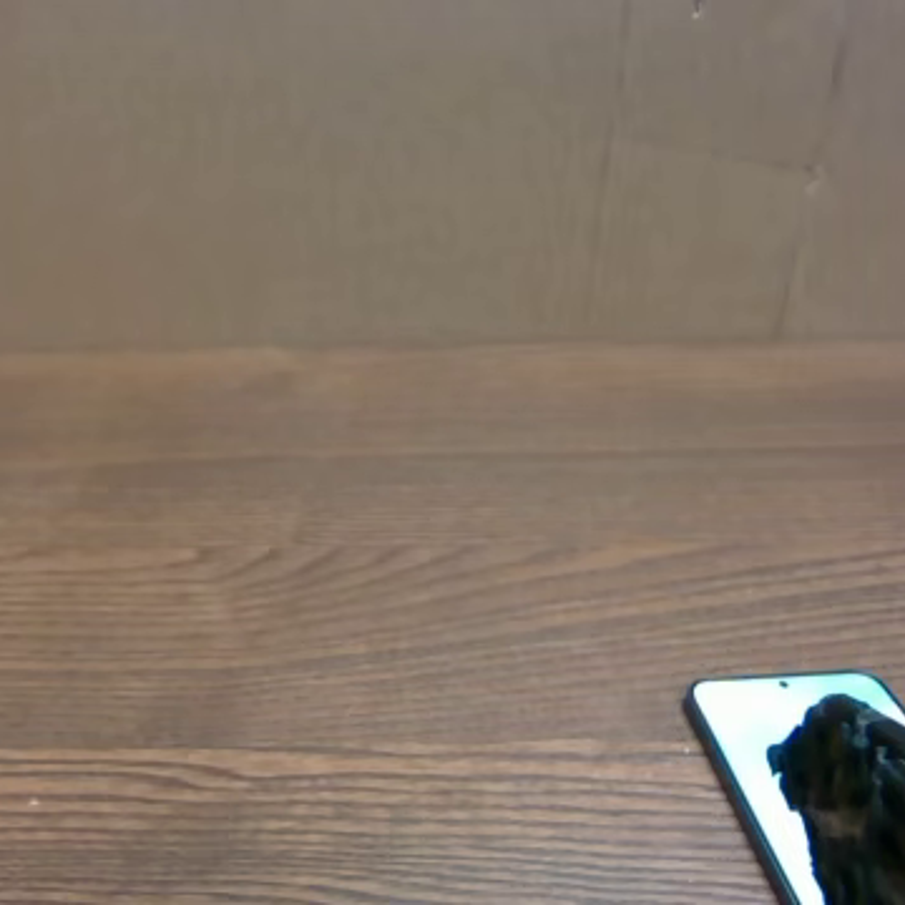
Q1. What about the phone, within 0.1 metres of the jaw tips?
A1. no

